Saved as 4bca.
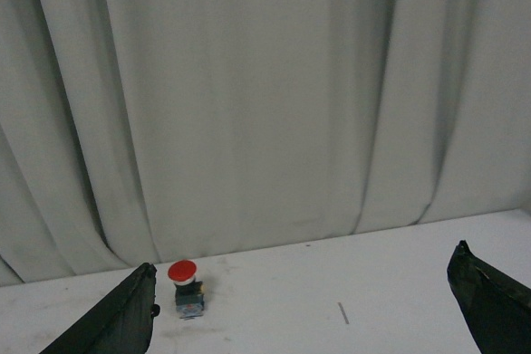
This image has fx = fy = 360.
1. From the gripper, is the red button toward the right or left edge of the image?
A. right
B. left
B. left
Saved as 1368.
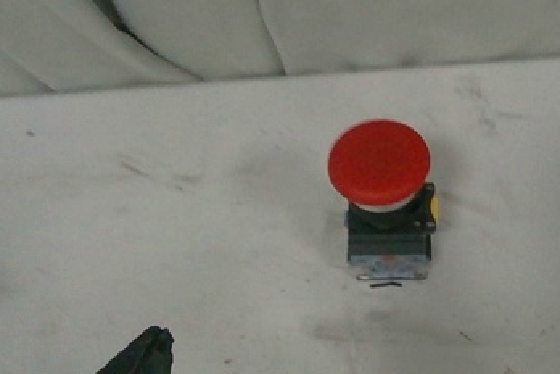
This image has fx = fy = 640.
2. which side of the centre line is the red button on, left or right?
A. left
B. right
B. right
